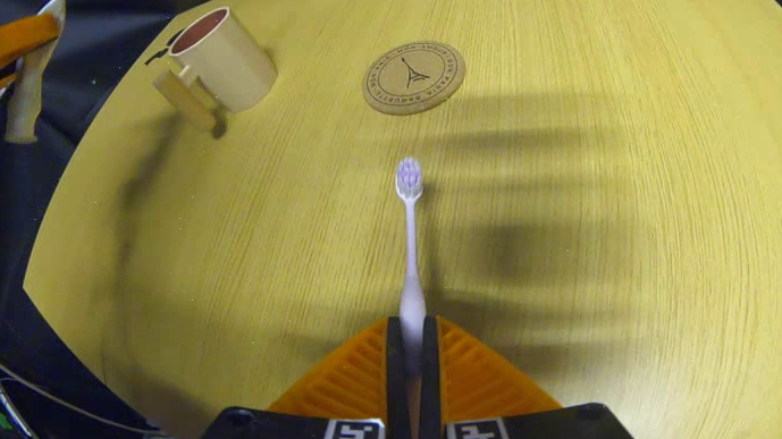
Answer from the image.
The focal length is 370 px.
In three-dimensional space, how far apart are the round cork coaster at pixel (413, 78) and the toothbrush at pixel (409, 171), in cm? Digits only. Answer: 14.0
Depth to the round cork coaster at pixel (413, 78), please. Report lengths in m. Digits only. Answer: 0.304
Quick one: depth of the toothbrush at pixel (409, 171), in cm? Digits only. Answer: 19.6
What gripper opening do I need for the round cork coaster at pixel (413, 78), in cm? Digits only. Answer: 9.0
